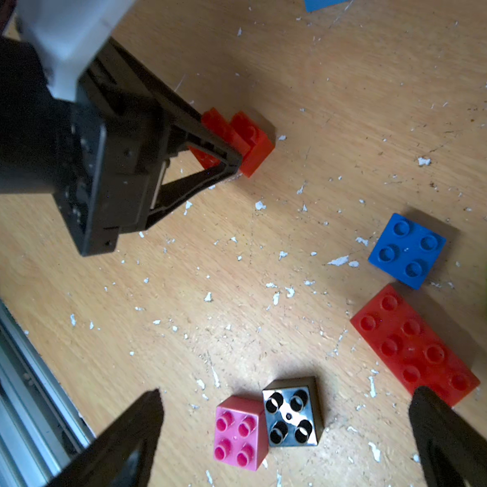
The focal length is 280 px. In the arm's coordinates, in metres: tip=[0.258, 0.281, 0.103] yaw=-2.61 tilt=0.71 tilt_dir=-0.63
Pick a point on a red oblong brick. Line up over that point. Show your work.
Red oblong brick: pixel (414, 343)
Where the gripper would land: (326, 353)
Gap right in the picture ≈ 0.051 m
Gap up in the picture ≈ 0.012 m
Picture right, in the arm's axes = (cos(yaw), sin(yaw)) = (cos(-2.61), sin(-2.61)) = (-0.862, -0.507)
Picture up, in the arm's axes = (-sin(yaw), cos(yaw)) = (0.507, -0.862)
Move = gap right × picture right + gap up × picture up = 0.051 × (-0.862, -0.507) + 0.012 × (0.507, -0.862) = (-0.038, -0.036) m
Goal = tip + move = (0.258, 0.281) + (-0.038, -0.036) = (0.220, 0.245) m
Distance to move = √((-0.038)² + (-0.036)²) = 0.052 m
Lined up before moving (within 0.02 m)? 0.052 ≥ 0.02, so no
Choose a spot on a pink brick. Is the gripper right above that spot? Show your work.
Pink brick: pixel (241, 432)
Where the gripper would land: (326, 353)
Gap right in the picture ≈ -0.051 m
Gap up in the picture ≈ -0.044 m
Picture right, in the arm's axes = (cos(yaw), sin(yaw)) = (cos(-2.61), sin(-2.61)) = (-0.862, -0.507)
Picture up, in the arm's axes = (-sin(yaw), cos(yaw)) = (0.507, -0.862)
Move = gap right × picture right + gap up × picture up = -0.051 × (-0.862, -0.507) + (-0.044) × (0.507, -0.862) = (0.022, 0.064) m
Goal = tip + move = (0.258, 0.281) + (0.022, 0.064) = (0.280, 0.345) m
Distance to move = √(0.022² + 0.064²) = 0.068 m
Lined up (within 0.02 m)? 0.068 ≥ 0.02, so no
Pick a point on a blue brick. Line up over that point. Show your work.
Blue brick: pixel (408, 249)
Where the gripper would land: (326, 353)
Gap right in the picture ≈ 0.051 m
Gap up in the picture ≈ 0.059 m
Picture right, in the arm's axes = (cos(yaw), sin(yaw)) = (cos(-2.61), sin(-2.61)) = (-0.862, -0.507)
Picture up, in the arm's axes = (-sin(yaw), cos(yaw)) = (0.507, -0.862)
Move = gap right × picture right + gap up × picture up = 0.051 × (-0.862, -0.507) + 0.059 × (0.507, -0.862) = (-0.014, -0.077) m
Goal = tip + move = (0.258, 0.281) + (-0.014, -0.077) = (0.244, 0.204) m
Distance to move = √((-0.014)² + (-0.077)²) = 0.078 m
Lined up before moving (within 0.02 m)? 0.078 ≥ 0.02, so no
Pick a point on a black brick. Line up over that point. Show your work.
Black brick: pixel (292, 416)
Where the gripper would land: (326, 353)
Gap right in the picture ≈ -0.019 m
Gap up in the picture ≈ -0.033 m
Picture right, in the arm's axes = (cos(yaw), sin(yaw)) = (cos(-2.61), sin(-2.61)) = (-0.862, -0.507)
Picture up, in the arm's axes = (-sin(yaw), cos(yaw)) = (0.507, -0.862)
Move = gap right × picture right + gap up × picture up = -0.019 × (-0.862, -0.507) + (-0.033) × (0.507, -0.862) = (0.000, 0.038) m
Goal = tip + move = (0.258, 0.281) + (0.000, 0.038) = (0.258, 0.319) m
Distance to move = √(0.000² + 0.038²) = 0.038 m
Lined up before moving (within 0.02 m)? 0.038 ≥ 0.02, so no
